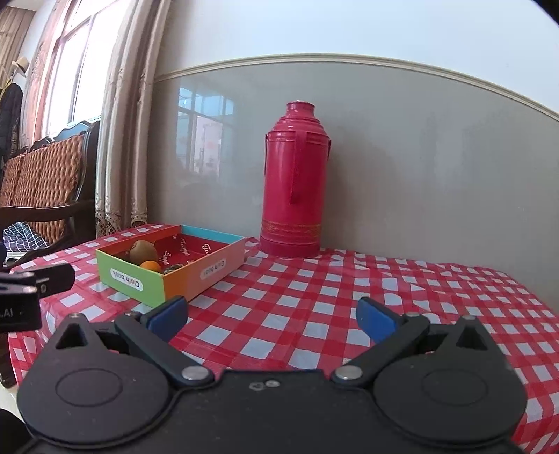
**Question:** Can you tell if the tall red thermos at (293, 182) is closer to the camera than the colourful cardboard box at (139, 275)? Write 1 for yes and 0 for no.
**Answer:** 0

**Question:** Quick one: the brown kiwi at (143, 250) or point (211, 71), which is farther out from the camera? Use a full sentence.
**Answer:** From the camera's viewpoint, the farther of point (211, 71) and the brown kiwi at (143, 250) is point (211, 71).

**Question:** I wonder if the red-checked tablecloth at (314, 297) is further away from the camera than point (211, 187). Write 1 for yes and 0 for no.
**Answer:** 0

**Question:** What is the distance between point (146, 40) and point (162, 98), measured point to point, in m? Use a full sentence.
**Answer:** Point (146, 40) and point (162, 98) sit about 0.254 metres from each other.

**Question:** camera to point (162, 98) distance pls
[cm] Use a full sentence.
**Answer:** Along the camera's viewing axis, point (162, 98) is 78.8 centimetres out.

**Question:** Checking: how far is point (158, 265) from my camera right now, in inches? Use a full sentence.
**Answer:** Seen from the camera, point (158, 265) lies at a depth of 15.7 inches.

